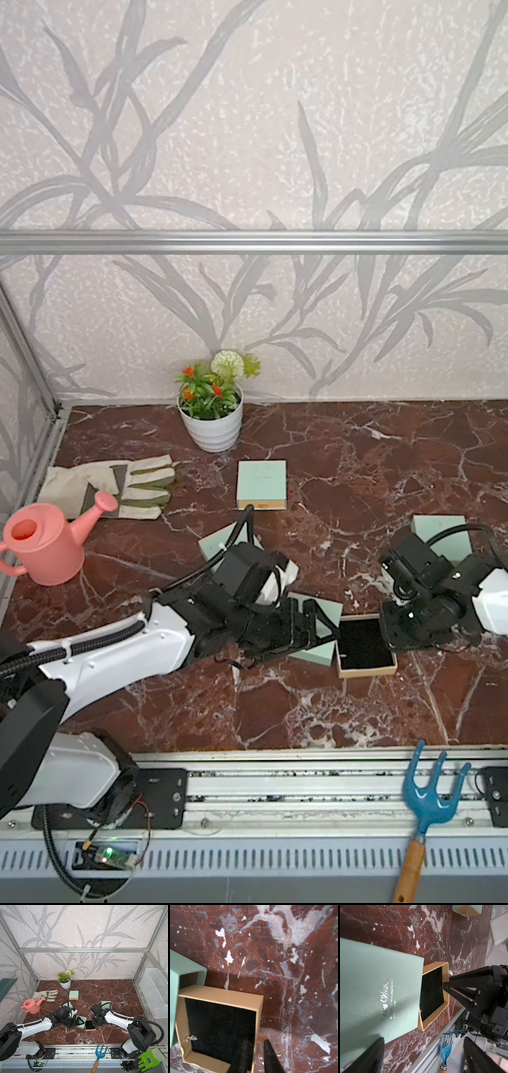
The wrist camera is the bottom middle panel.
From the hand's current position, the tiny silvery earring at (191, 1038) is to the left.
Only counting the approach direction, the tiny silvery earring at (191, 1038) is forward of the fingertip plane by 1.6 cm.
